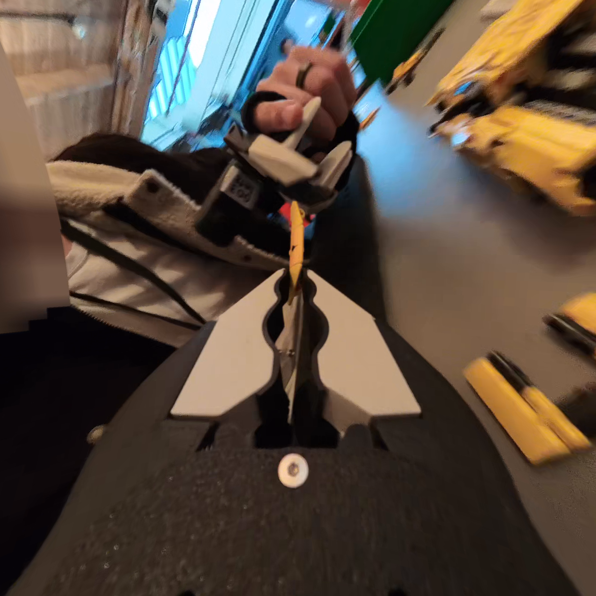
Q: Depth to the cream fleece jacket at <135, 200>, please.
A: 11.5 inches
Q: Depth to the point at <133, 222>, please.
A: 12.2 inches
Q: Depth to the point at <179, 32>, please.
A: 147.8 inches
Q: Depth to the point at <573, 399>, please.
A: 4.2 inches
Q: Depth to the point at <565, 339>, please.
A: 4.8 inches
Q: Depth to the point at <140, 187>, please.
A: 11.3 inches
